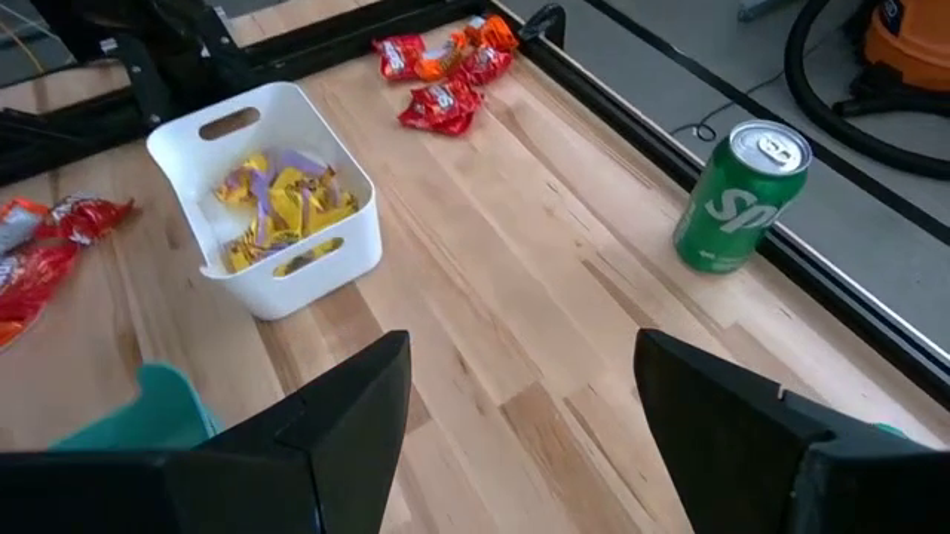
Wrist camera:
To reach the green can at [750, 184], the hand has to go right.
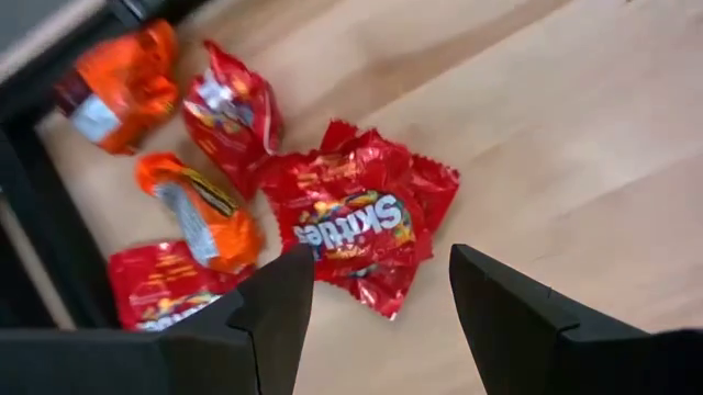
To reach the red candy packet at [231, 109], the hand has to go left.
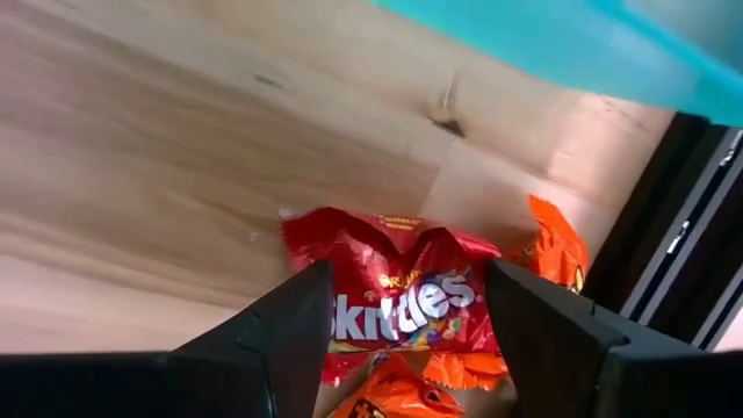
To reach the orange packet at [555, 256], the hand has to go right.
